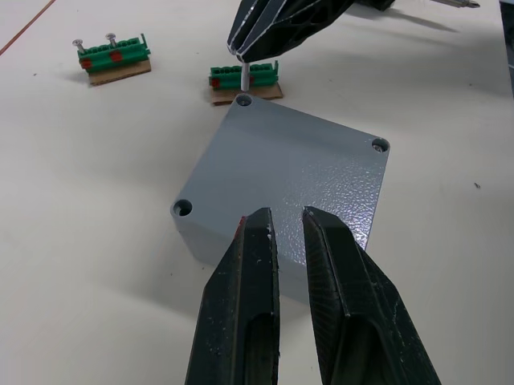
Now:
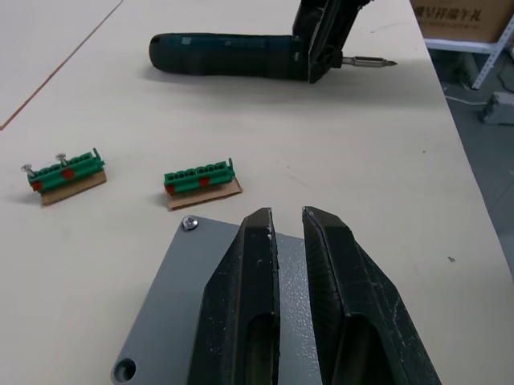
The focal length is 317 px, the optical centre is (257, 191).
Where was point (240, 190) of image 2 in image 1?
[281, 95]
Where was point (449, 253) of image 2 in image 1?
[475, 180]
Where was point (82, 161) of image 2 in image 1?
[130, 45]
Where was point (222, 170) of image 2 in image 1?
[267, 72]
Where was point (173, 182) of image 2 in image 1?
[219, 76]
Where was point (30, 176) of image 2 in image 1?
[80, 53]
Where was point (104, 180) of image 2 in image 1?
[149, 70]
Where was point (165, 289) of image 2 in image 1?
[218, 153]
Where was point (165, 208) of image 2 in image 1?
[208, 103]
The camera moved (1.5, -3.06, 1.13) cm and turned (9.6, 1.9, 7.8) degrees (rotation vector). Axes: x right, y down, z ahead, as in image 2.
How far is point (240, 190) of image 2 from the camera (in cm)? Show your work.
Same point in image 1: (281, 95)
Lens distortion: small
Without the rotation = (281, 95) rotated by (-9.6, -1.9, -7.8) degrees = (261, 149)
Parallax in y = 149 - 190 = -41 px
Pixels from centre = 149 - 191 = -42 px
Depth = (focal length × move down - pixels from centre × move ahead) / parallax = (317 × (-3.06) - (-42) × 1.13) / (-41) = (-970.02 - (-47.46)) / (-41) = -922.56 / (-41) = 22.5 cm
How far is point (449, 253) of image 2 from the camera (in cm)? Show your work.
Same point in image 1: (475, 180)
Lens distortion: small
Without the rotation = (475, 180) rotated by (-9.6, -1.9, -7.8) degrees = (460, 205)
Parallax in y = 205 - 253 = -48 px
Pixels from centre = 205 - 191 = 14 px
Depth = (focal length × move down - pixels from centre × move ahead) / parallax = (317 × (-3.06) - 14 × 1.13) / (-48) = (-970.02 - 15.82) / (-48) = -985.84 / (-48) = 20.5 cm
